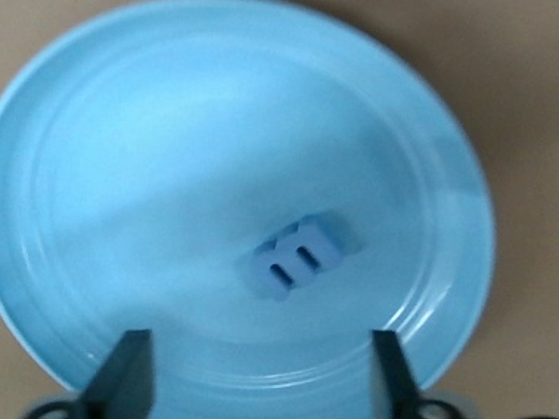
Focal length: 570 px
The straight-line distance between the gripper tips and the blue plate at [189, 126] is 9.1 cm.
